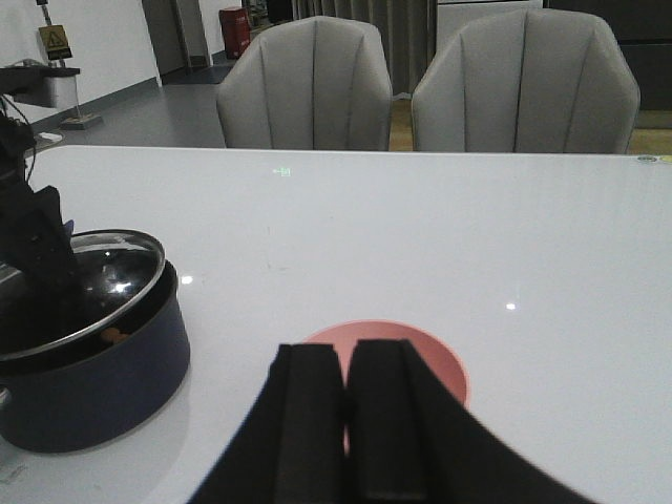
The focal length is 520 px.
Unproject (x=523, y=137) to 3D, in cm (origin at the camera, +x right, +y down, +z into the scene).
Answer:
(45.2, -24.5, 123.6)

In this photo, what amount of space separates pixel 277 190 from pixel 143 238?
36.1 cm

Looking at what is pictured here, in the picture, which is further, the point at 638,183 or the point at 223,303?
the point at 638,183

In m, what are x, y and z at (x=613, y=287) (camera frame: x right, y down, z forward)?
(0.280, 0.047, 0.520)

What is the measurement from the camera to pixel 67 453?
0.393 m

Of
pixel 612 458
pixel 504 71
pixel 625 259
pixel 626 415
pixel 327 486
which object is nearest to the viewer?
pixel 327 486

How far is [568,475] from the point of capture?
1.136ft

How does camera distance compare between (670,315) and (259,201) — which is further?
(259,201)

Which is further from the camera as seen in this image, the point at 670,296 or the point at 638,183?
the point at 638,183

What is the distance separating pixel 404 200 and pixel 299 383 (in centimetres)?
66.2

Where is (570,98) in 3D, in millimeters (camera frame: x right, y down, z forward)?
(523, -313, 1149)

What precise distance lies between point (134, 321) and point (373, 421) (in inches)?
13.97

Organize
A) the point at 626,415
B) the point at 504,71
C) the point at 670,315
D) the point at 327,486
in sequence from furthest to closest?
the point at 504,71
the point at 670,315
the point at 626,415
the point at 327,486

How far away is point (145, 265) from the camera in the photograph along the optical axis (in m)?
0.440

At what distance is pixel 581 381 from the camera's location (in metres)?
0.416

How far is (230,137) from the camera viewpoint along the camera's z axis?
1.400 meters

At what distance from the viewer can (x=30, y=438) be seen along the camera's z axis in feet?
1.266

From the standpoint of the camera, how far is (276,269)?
0.605m

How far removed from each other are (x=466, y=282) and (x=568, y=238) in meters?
0.153

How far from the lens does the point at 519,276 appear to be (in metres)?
0.551

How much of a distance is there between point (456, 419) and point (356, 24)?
4.539ft

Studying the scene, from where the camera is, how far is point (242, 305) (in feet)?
1.794

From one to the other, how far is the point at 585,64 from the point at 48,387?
116.2cm
